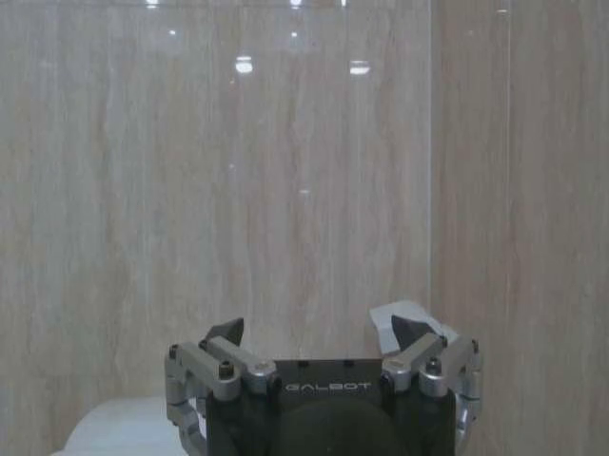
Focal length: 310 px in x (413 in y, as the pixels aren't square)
How far does the spot at pixel (485, 104) lie from the point of view of this shot? Measure in meters. Reply in plain English.
Answer:
The depth is 0.480 m.
Range to the spot at pixel (148, 381)? Measure in meters. Reply in plain English.
Answer:
The depth is 0.646 m.
how far away is the spot at pixel (148, 381) from the spot at pixel (319, 99)
Measure in meters. Reply in plain English.
Answer:
Close to 0.578 m.
